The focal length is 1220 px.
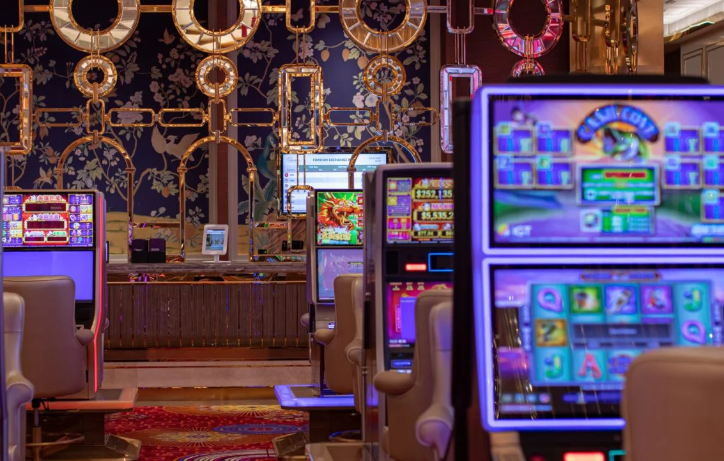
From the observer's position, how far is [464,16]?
29.2ft

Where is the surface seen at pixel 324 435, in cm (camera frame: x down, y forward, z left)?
(105, 628, 19)

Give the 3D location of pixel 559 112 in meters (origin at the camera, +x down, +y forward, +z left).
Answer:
(-0.25, 2.62, -0.42)

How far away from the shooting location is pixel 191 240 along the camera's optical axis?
11.0 meters

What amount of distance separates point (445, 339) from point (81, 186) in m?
7.99

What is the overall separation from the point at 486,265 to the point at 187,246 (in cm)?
848

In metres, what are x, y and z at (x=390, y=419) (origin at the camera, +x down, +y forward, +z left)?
(0.66, 4.28, -0.10)

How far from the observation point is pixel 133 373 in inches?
344

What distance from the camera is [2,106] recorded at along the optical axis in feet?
34.7

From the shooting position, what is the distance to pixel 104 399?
657cm

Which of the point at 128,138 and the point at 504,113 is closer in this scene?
the point at 504,113

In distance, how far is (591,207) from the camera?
265cm

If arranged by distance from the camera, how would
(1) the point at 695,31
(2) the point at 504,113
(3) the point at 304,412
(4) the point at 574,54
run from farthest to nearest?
(1) the point at 695,31, (4) the point at 574,54, (3) the point at 304,412, (2) the point at 504,113

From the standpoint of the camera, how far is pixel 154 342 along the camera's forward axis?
877 cm

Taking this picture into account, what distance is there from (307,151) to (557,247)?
6.36 metres

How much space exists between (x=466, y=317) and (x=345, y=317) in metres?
3.39

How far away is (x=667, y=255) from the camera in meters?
2.66

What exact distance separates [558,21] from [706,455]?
281 inches

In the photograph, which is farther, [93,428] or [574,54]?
[574,54]

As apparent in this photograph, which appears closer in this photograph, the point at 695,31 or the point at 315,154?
the point at 315,154

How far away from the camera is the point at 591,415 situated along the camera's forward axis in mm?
2584

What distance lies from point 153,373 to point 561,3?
4.11 meters

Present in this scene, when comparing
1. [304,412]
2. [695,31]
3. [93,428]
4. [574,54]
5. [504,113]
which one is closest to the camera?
[504,113]
